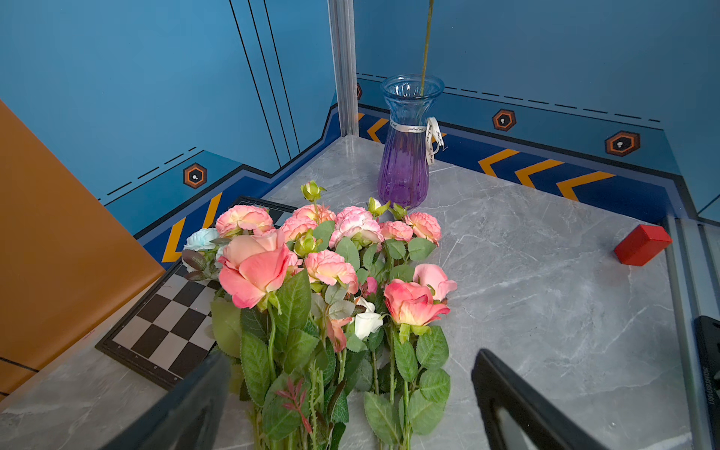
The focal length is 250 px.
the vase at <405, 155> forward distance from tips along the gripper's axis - 0.396 meters
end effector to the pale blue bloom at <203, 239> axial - 0.264 meters
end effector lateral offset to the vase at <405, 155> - 0.096 meters to the right
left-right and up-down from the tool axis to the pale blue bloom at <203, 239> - 0.224 meters to the left and 0.105 meters down
